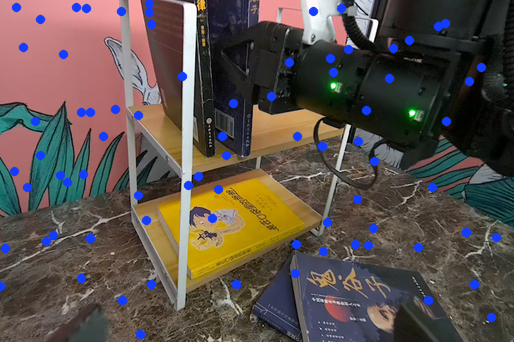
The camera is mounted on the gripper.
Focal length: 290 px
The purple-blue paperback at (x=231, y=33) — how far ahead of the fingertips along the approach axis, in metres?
Around 0.251 metres forward.

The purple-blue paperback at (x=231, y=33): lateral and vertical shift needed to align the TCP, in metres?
Adjust 0.012 metres left and 0.054 metres up.

